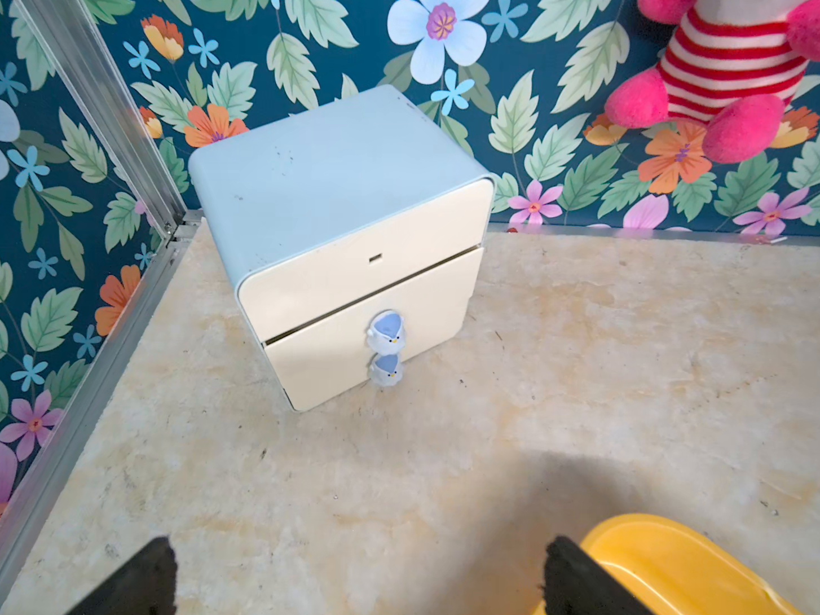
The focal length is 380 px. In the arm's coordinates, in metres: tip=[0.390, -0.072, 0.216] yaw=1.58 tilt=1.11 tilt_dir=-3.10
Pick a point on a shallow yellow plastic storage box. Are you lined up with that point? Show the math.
Shallow yellow plastic storage box: pixel (708, 598)
Going straight down, the gripper lands at: (385, 608)
Error right in the picture: about 0.194 m
Error up in the picture: about 0.002 m
Picture right, in the arm's axes = (cos(yaw), sin(yaw)) = (cos(1.58), sin(1.58)) = (-0.009, 1.000)
Picture up, in the arm's axes = (-sin(yaw), cos(yaw)) = (-1.000, -0.009)
Move = error right * picture right + error up * picture up = 0.194 * (-0.009, 1.000) + 0.002 * (-1.000, -0.009) = (-0.004, 0.194) m
New position = tip + move = (0.390, -0.072) + (-0.004, 0.194) = (0.386, 0.122) m
Length of the move = sqrt((-0.004)^2 + 0.194^2) = 0.194 m
Lined up (within 0.02 m)? 0.194 >= 0.02, so no
